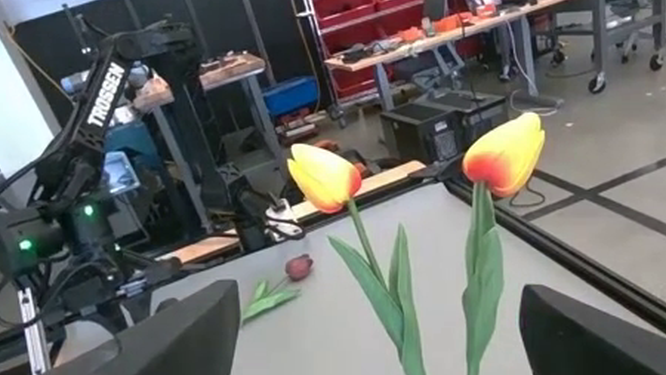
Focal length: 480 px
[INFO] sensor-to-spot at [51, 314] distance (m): 0.614
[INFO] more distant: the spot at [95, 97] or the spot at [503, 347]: spot at [95, 97]
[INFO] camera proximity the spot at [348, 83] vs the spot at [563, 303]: spot at [563, 303]
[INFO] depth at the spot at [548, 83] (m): 3.962
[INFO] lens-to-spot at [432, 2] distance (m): 3.616
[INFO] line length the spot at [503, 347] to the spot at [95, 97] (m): 0.590
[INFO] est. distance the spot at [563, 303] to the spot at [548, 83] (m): 4.329
